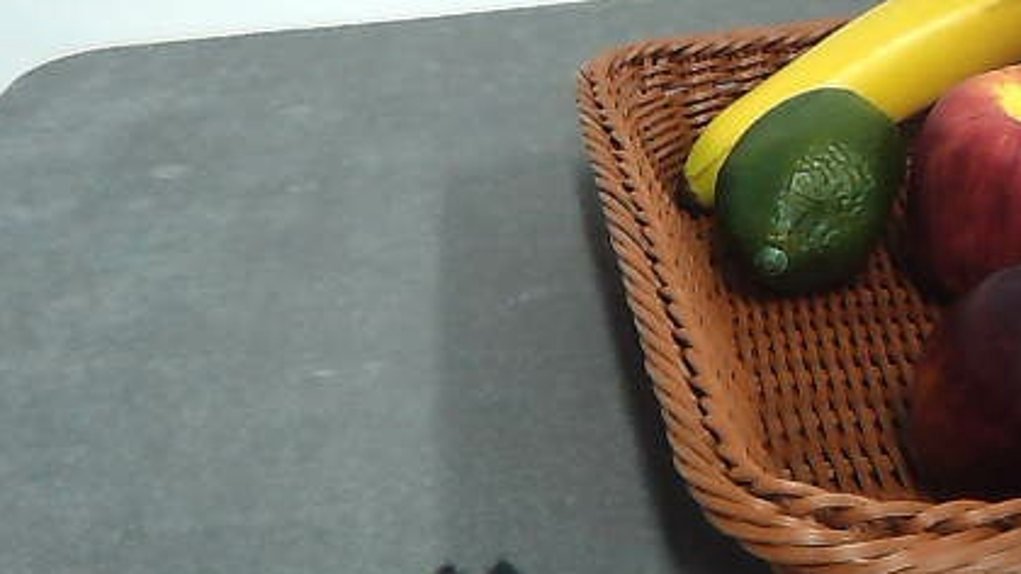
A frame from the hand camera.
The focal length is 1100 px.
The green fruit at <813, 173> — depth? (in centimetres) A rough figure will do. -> Roughly 34 centimetres.
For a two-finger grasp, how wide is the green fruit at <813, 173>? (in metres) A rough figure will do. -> It measures about 0.05 metres.
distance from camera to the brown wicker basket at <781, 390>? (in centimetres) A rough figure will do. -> Roughly 33 centimetres.
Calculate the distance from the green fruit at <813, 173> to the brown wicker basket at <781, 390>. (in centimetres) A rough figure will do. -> roughly 7 centimetres
